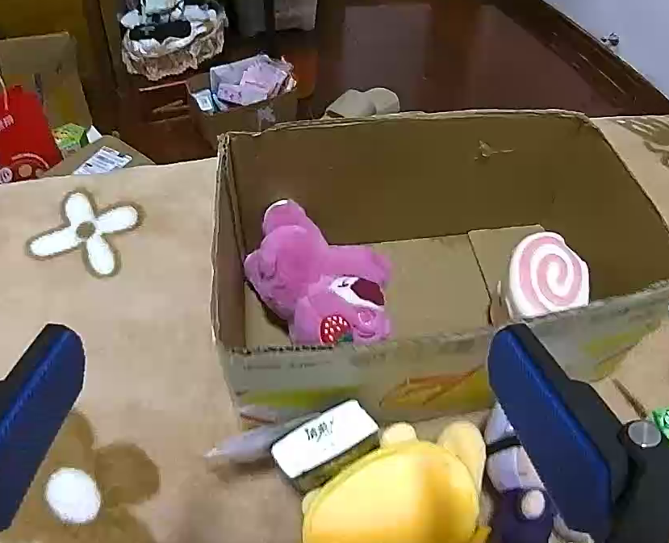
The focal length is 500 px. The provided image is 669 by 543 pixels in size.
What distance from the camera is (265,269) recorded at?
279 mm

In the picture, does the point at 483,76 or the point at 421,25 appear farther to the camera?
the point at 421,25

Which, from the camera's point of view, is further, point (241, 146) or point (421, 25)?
point (421, 25)

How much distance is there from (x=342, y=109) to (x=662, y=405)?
96.4cm

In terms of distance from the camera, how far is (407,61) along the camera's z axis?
1.453 m

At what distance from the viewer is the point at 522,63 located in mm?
1510

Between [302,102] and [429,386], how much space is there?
1.134 m

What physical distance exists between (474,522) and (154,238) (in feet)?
0.958

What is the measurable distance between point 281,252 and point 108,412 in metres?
0.147

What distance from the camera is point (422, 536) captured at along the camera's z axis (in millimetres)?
208

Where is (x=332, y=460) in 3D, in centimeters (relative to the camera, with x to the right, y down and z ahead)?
(0.0, 8.6, 21.4)

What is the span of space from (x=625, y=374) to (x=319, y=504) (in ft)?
0.738

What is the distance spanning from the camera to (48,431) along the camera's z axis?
0.279ft

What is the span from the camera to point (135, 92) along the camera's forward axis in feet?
3.671

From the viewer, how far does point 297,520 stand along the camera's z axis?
0.247 meters

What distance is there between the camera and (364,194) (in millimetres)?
324

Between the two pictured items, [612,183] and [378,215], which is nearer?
[612,183]

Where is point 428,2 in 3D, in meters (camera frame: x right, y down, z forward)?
(0.400, -1.059, 1.769)

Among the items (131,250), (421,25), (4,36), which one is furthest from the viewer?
(421,25)

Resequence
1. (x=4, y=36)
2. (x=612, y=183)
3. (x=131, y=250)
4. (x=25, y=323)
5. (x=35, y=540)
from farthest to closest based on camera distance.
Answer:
(x=4, y=36) → (x=131, y=250) → (x=25, y=323) → (x=612, y=183) → (x=35, y=540)

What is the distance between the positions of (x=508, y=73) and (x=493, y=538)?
5.005ft

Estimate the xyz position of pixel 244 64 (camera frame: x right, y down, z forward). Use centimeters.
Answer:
(-21.5, -50.2, 112.4)

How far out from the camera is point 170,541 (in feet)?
0.764
